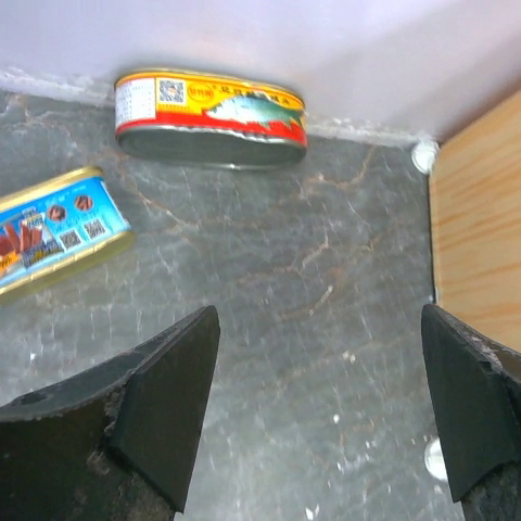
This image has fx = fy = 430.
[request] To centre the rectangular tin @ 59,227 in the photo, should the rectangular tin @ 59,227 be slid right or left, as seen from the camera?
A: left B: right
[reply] B
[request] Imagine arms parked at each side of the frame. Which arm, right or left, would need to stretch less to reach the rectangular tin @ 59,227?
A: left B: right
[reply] A
